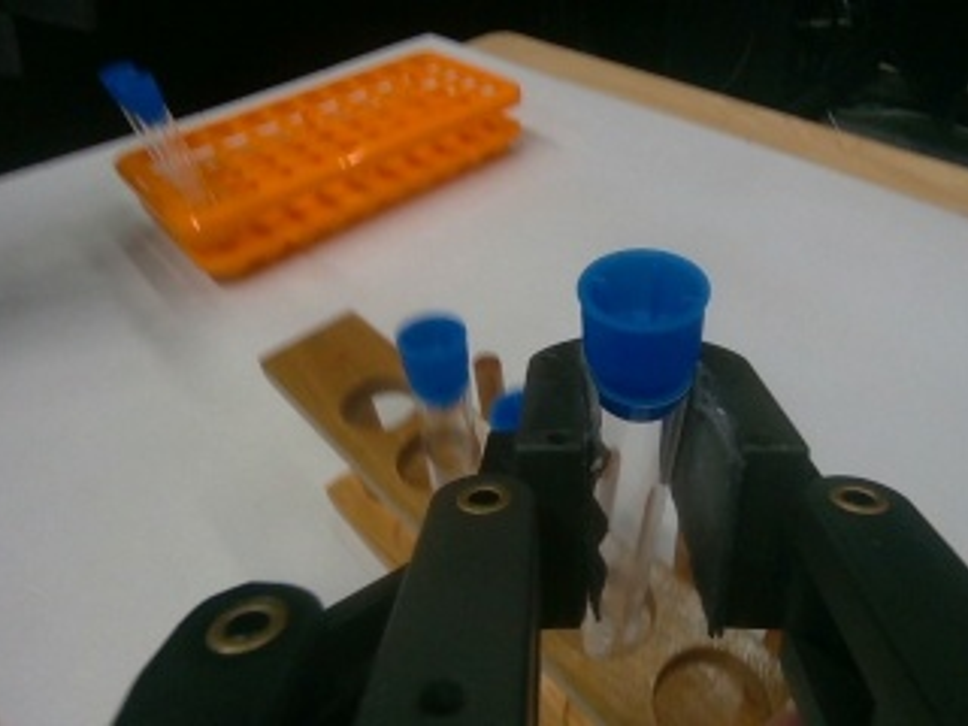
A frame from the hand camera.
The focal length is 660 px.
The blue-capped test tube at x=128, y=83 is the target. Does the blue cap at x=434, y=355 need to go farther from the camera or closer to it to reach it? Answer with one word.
Farther
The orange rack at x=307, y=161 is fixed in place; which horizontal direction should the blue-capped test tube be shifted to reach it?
Right
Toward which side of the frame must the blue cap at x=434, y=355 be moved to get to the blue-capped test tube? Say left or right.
Left
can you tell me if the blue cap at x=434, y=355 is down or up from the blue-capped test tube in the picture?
Down
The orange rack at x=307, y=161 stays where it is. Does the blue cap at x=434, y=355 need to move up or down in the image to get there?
Up
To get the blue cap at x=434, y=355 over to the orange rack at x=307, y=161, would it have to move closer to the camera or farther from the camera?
Farther
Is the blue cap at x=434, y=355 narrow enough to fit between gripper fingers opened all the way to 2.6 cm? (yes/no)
Yes
